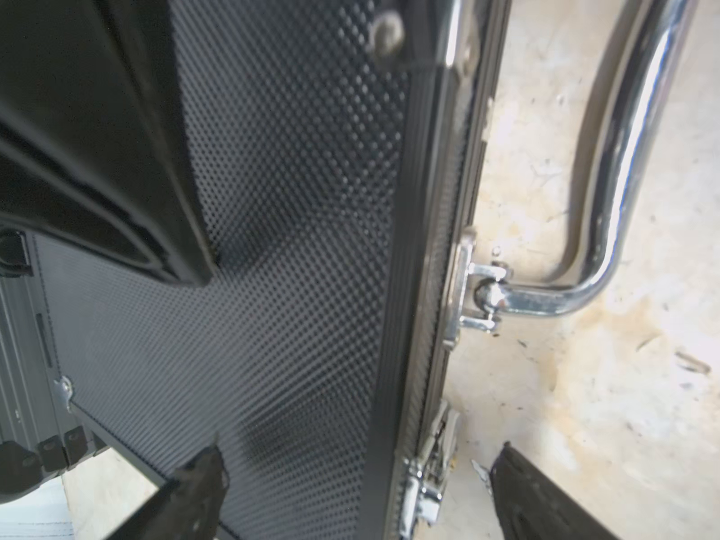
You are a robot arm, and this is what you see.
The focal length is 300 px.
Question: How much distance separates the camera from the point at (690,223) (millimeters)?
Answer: 83 mm

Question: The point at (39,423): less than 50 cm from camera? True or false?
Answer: True

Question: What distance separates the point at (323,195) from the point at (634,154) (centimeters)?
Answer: 8.4 cm

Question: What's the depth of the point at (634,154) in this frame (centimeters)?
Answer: 8.6 cm

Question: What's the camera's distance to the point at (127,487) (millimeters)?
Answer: 293 mm

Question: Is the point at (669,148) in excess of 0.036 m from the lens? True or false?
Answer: True

